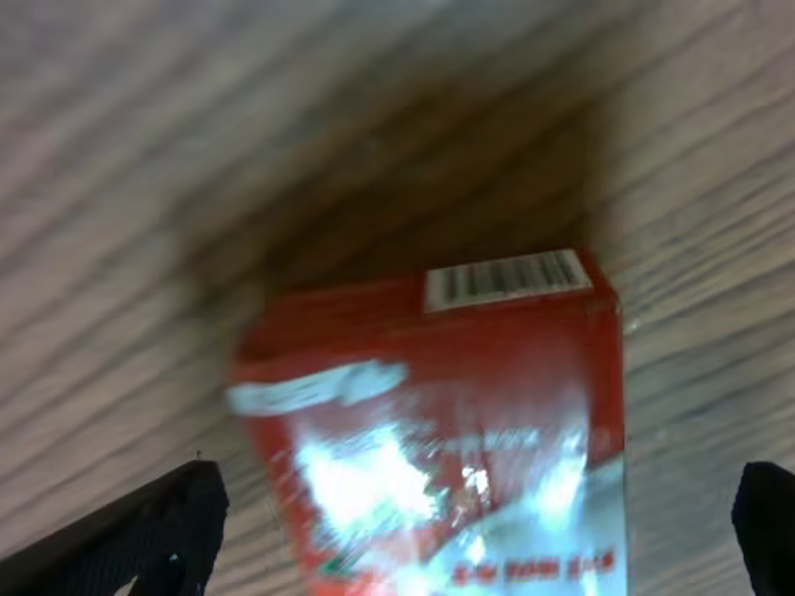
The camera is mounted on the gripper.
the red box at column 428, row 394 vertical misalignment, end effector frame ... Up 0.02 m
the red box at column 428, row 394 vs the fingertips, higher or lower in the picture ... Higher
